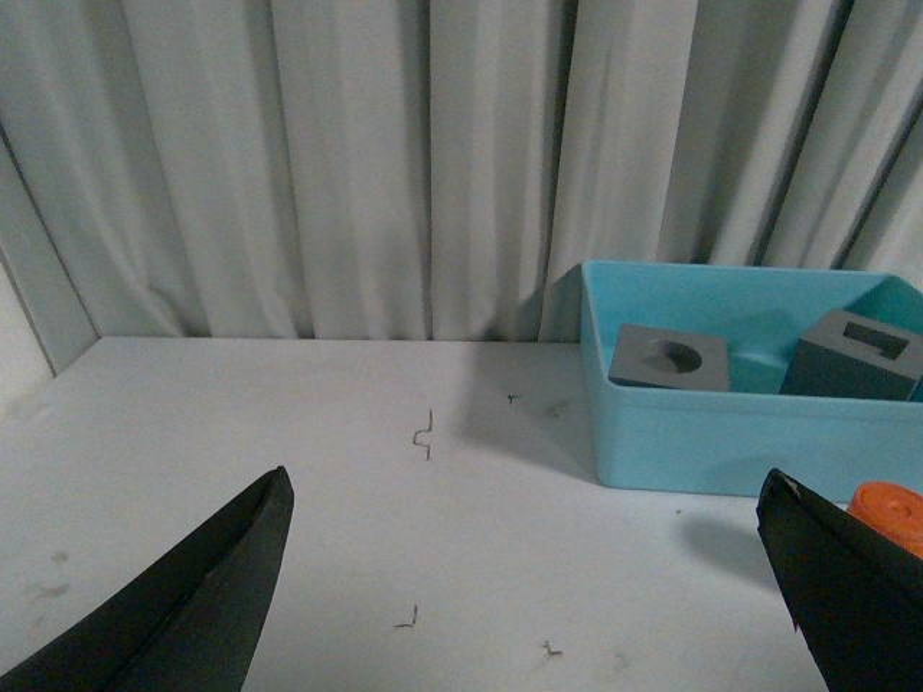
What is the forward (approach-axis) distance from the jaw tips to the recessed cube at (652,356), in mm? Answer: about 344 millimeters
Side offset from my fingertips to the recessed cube at (652,356), in mm? Answer: 154 millimeters right
